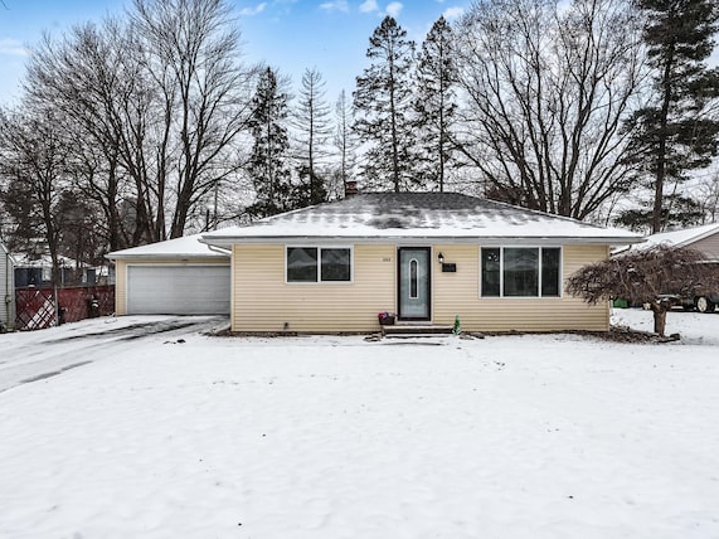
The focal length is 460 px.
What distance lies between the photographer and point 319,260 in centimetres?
1203

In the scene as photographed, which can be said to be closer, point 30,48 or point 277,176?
point 30,48

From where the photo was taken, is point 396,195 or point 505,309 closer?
point 505,309

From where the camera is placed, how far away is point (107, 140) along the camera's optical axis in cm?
2179

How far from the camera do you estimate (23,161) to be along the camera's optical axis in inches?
818

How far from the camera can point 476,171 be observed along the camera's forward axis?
25.1 metres

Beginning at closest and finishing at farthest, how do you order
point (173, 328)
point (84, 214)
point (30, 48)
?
point (173, 328) → point (30, 48) → point (84, 214)

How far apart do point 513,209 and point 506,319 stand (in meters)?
3.96

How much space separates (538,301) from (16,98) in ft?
74.9

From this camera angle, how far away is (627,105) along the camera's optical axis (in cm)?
2104

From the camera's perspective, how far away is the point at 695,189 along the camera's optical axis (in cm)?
2674

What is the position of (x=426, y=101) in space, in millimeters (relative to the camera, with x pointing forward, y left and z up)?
(23052, -3345, 8400)

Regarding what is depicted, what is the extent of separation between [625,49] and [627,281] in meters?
15.0

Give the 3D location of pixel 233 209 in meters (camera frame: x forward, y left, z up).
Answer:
(25.87, 6.99, 3.33)

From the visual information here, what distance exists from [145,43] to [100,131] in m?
5.10

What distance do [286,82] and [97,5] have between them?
9.51 m

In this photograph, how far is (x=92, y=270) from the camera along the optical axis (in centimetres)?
3822

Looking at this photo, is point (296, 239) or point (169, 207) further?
point (169, 207)

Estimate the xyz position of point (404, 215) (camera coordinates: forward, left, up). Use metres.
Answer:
(13.52, -1.33, 1.57)

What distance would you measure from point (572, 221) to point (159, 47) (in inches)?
835

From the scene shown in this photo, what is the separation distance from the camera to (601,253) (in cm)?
1203

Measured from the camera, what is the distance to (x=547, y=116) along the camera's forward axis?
22.2 metres

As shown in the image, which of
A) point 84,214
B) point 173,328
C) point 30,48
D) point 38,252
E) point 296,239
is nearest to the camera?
point 296,239
